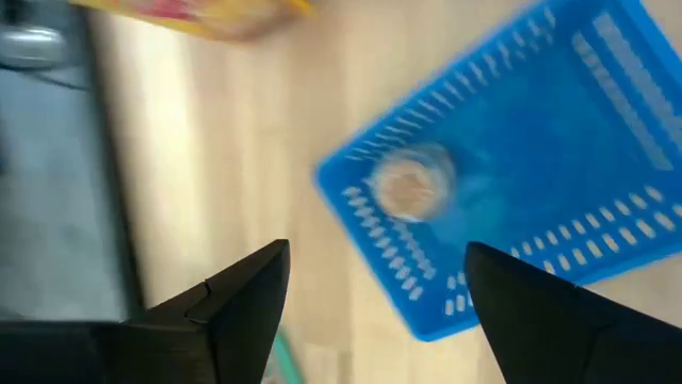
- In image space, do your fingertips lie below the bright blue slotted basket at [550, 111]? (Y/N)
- Y.
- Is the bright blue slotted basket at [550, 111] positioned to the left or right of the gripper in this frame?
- Right.
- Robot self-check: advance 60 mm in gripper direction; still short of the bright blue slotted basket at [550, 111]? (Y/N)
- Y.
